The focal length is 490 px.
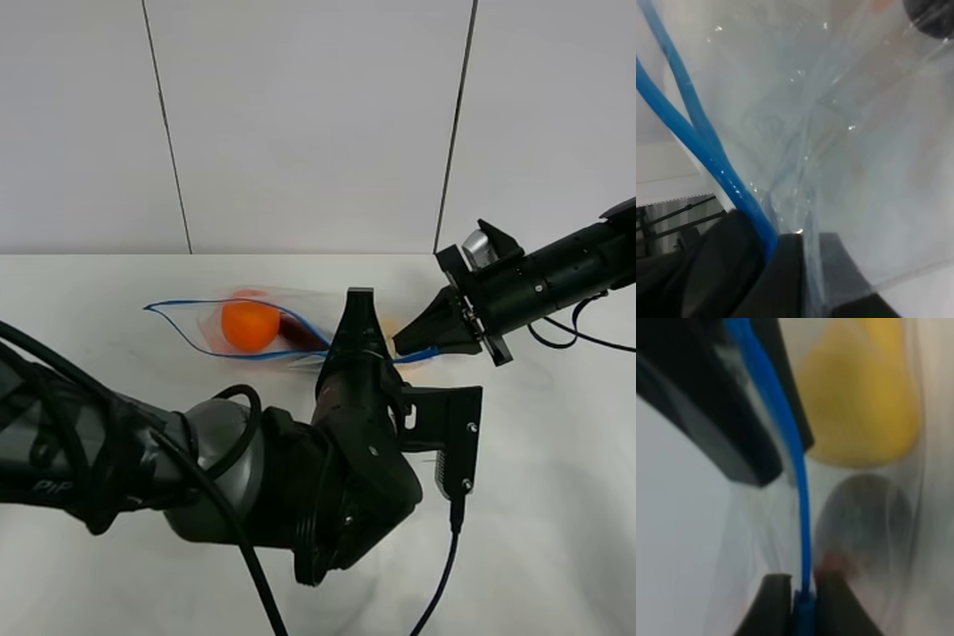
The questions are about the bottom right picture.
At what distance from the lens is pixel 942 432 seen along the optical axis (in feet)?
0.742

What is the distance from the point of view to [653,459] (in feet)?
1.207

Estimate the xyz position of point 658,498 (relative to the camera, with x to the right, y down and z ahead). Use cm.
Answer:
(-10.3, 1.6, 36.8)

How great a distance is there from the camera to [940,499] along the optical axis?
22.8cm

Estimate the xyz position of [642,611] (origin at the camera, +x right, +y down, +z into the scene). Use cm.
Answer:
(-12.0, 10.6, 38.6)

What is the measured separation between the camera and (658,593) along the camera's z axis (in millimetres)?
380

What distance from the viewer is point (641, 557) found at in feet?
1.240

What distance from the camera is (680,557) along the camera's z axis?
368 millimetres

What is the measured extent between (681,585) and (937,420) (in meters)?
0.238

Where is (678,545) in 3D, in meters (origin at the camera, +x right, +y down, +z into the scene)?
(-0.088, 0.052, 0.367)

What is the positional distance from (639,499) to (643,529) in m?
0.024

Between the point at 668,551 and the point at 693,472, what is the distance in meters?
0.067

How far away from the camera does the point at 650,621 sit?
0.387 metres

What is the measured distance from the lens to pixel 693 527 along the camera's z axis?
35.8 centimetres

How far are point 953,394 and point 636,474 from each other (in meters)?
0.246

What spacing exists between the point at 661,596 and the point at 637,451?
114mm

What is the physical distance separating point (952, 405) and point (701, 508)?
0.196 meters

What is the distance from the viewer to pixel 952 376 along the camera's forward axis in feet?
0.728
